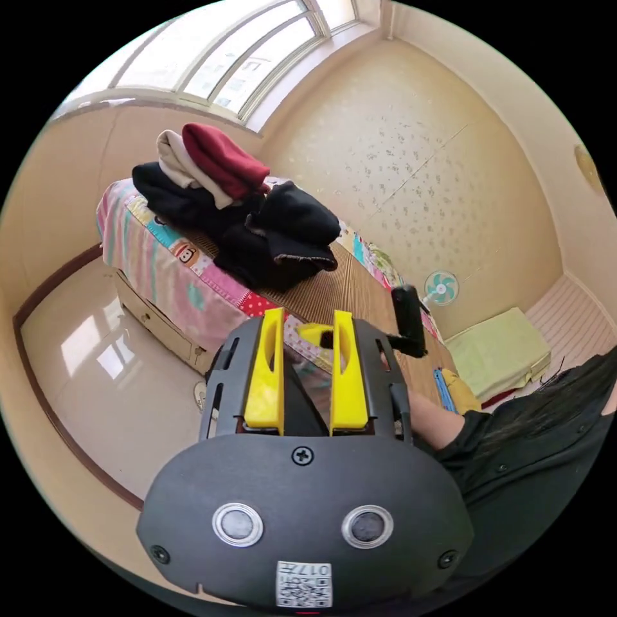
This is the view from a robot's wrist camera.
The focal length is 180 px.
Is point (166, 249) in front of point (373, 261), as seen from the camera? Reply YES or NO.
YES
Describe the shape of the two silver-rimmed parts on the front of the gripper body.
The two silver-rimmed parts are round.
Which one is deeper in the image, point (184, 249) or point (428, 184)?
Point (428, 184)
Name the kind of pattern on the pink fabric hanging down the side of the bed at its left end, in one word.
Stripes
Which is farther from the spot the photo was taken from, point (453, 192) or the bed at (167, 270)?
Point (453, 192)
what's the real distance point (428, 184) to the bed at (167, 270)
Around 86.5 inches
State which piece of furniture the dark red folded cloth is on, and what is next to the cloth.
The dark red folded cloth is on the bed, next to a cream-colored folded cloth.
